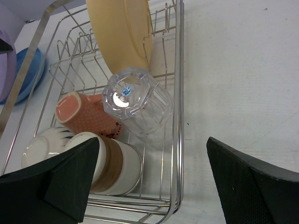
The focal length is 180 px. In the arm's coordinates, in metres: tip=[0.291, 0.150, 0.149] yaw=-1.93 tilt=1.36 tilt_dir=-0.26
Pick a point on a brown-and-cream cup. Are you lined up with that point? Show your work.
Brown-and-cream cup: pixel (120, 166)
Spot straight below the gripper: (192, 166)
Error right in the image ≈ -0.067 m
Error up in the image ≈ -0.009 m
Image right, in the arm's axes = (cos(yaw), sin(yaw)) = (cos(-1.93), sin(-1.93)) = (-0.352, -0.936)
Image up, in the arm's axes = (-sin(yaw), cos(yaw)) = (0.936, -0.352)
Move = error right × image right + error up × image up = -0.067 × (-0.352, -0.936) + (-0.009) × (0.936, -0.352) = (0.015, 0.066) m
Goal = tip + move = (0.291, 0.150) + (0.015, 0.066) = (0.306, 0.216) m
Distance to move = √(0.015² + 0.066²) = 0.068 m
Lined up (within 0.02 m)? 0.068 ≥ 0.02, so no
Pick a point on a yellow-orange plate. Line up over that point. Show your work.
Yellow-orange plate: pixel (121, 32)
Spot straight below the gripper: (192, 166)
Error right in the image ≈ -0.035 m
Error up in the image ≈ 0.131 m
Image right, in the arm's axes = (cos(yaw), sin(yaw)) = (cos(-1.93), sin(-1.93)) = (-0.352, -0.936)
Image up, in the arm's axes = (-sin(yaw), cos(yaw)) = (0.936, -0.352)
Move = error right × image right + error up × image up = -0.035 × (-0.352, -0.936) + 0.131 × (0.936, -0.352) = (0.135, -0.013) m
Goal = tip + move = (0.291, 0.150) + (0.135, -0.013) = (0.426, 0.137) m
Distance to move = √(0.135² + (-0.013)²) = 0.136 m
Already lined up (within 0.02 m)? 0.136 ≥ 0.02, so no
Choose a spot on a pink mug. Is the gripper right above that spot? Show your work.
Pink mug: pixel (82, 114)
Spot straight below the gripper: (192, 166)
Error right in the image ≈ -0.112 m
Error up in the image ≈ 0.055 m
Image right, in the arm's axes = (cos(yaw), sin(yaw)) = (cos(-1.93), sin(-1.93)) = (-0.352, -0.936)
Image up, in the arm's axes = (-sin(yaw), cos(yaw)) = (0.936, -0.352)
Move = error right × image right + error up × image up = -0.112 × (-0.352, -0.936) + 0.055 × (0.936, -0.352) = (0.091, 0.085) m
Goal = tip + move = (0.291, 0.150) + (0.091, 0.085) = (0.382, 0.235) m
Distance to move = √(0.091² + 0.085²) = 0.125 m
Lined up (within 0.02 m)? 0.125 ≥ 0.02, so no
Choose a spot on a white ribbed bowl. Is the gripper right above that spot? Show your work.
White ribbed bowl: pixel (37, 147)
Spot straight below the gripper: (192, 166)
Error right in the image ≈ -0.220 m
Error up in the image ≈ 0.029 m
Image right, in the arm's axes = (cos(yaw), sin(yaw)) = (cos(-1.93), sin(-1.93)) = (-0.352, -0.936)
Image up, in the arm's axes = (-sin(yaw), cos(yaw)) = (0.936, -0.352)
Move = error right × image right + error up × image up = -0.220 × (-0.352, -0.936) + 0.029 × (0.936, -0.352) = (0.105, 0.196) m
Goal = tip + move = (0.291, 0.150) + (0.105, 0.196) = (0.396, 0.346) m
Distance to move = √(0.105² + 0.196²) = 0.222 m
Lined up (within 0.02 m)? 0.222 ≥ 0.02, so no
